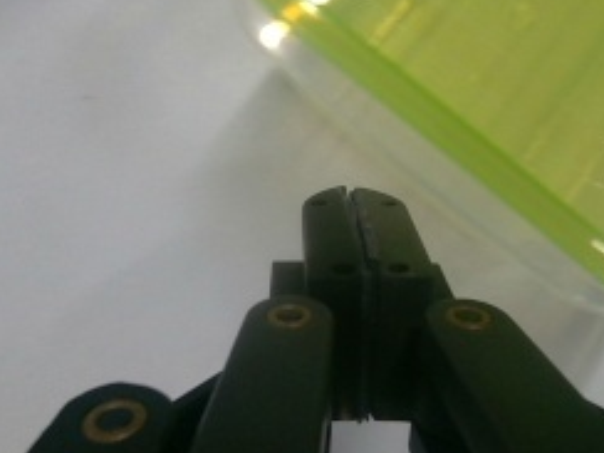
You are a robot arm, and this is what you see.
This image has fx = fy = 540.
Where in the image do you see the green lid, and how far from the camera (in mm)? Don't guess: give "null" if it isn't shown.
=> [580, 100], 155 millimeters
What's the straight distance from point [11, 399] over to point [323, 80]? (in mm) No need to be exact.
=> Around 107 millimeters.
